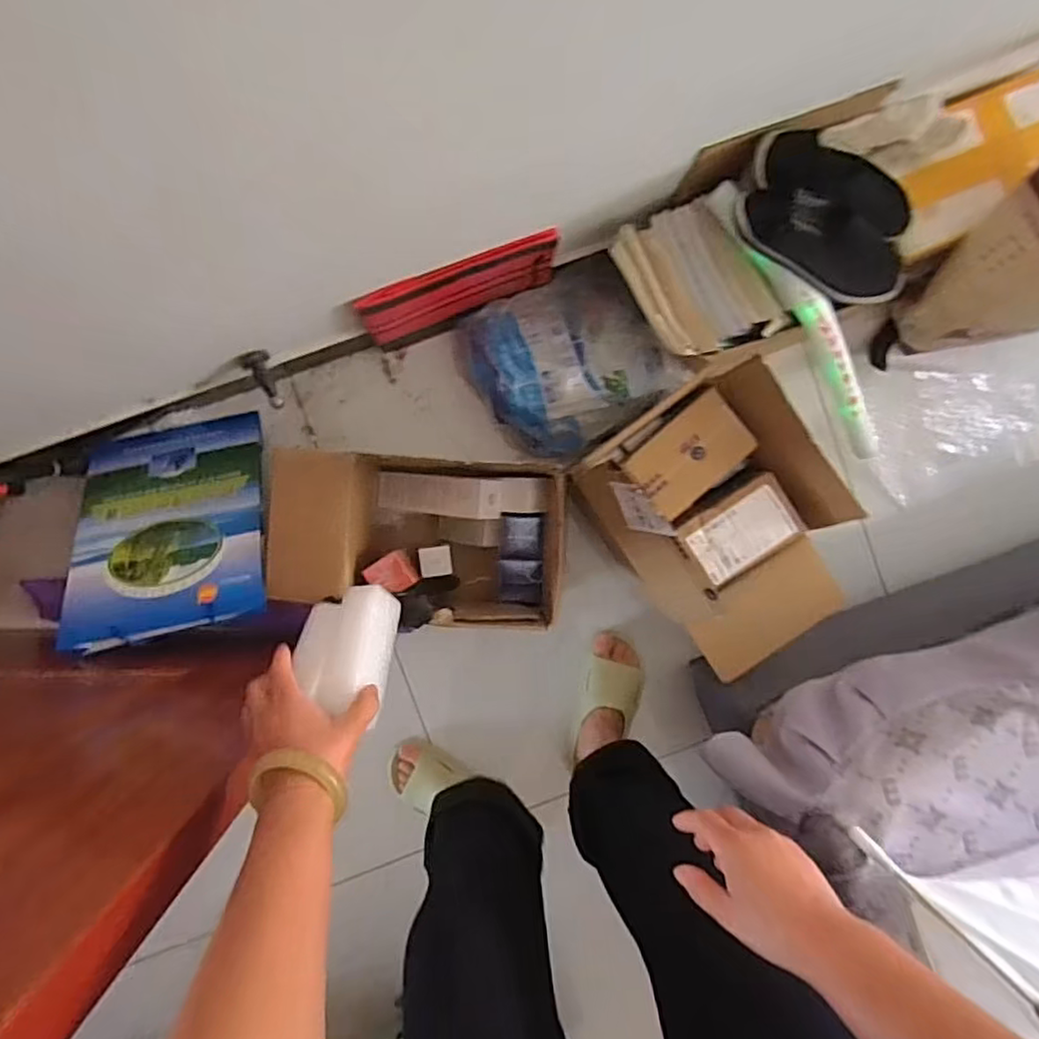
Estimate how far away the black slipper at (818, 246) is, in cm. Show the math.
Edge pixels: (741, 194), (896, 294)
Actual span parallel to the image plane ≈ 23.2 cm
Span in pixels = √((896 - 741)² + (294 - 194)²) = 184 px
Focal length ≈ 650 px
Depth = focal length · actual span / span in pixels = 650 · 23.2 / 184 = 82.0 cm
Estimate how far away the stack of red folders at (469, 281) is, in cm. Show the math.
Edge pixels: (361, 325), (560, 240)
Actual span parallel to the image plane ≈ 30.6 cm
Span in pixels = √((560 - 361)² + (325 - 240)²) = 216 px
Depth = focal length · actual span / span in pixels = 650 · 30.6 / 216 = 92.1 cm
